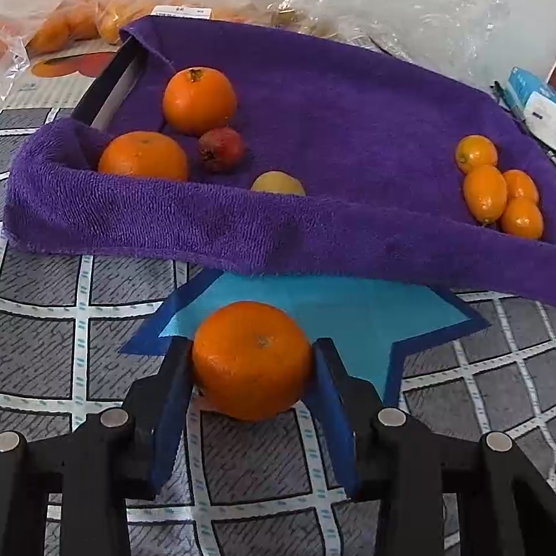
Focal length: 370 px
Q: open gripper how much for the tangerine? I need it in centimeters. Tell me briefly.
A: Something like 3.7 cm.
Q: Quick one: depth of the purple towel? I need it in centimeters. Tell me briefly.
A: Somewhere near 23.4 cm.
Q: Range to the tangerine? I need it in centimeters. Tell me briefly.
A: Roughly 10.3 cm.
